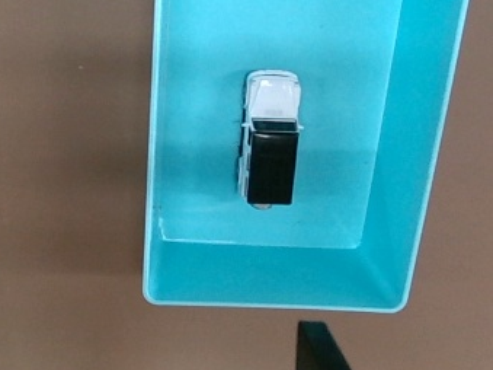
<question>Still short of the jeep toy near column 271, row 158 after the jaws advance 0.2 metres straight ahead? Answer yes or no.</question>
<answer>Yes</answer>
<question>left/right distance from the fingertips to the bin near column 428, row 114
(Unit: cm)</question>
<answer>22.8 right</answer>
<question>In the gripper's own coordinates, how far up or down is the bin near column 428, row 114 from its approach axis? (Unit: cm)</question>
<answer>3.7 up</answer>
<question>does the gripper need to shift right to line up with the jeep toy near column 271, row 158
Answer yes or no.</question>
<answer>Yes</answer>
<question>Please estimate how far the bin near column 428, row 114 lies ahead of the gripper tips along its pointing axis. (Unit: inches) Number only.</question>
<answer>12.3</answer>
